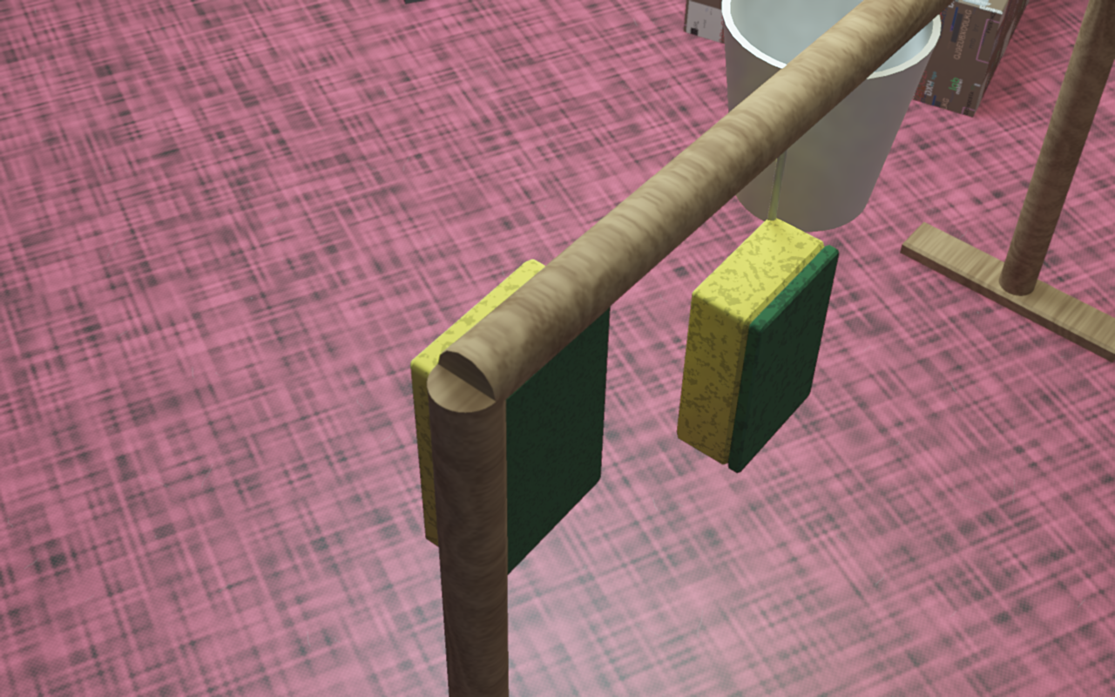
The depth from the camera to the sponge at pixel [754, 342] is 57.1cm.
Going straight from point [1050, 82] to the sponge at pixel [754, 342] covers 73.3cm.
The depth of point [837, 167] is 63.8cm.
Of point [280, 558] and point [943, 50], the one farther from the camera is point [943, 50].
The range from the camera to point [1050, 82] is 120.0cm.
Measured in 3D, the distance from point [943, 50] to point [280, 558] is 62.1cm.
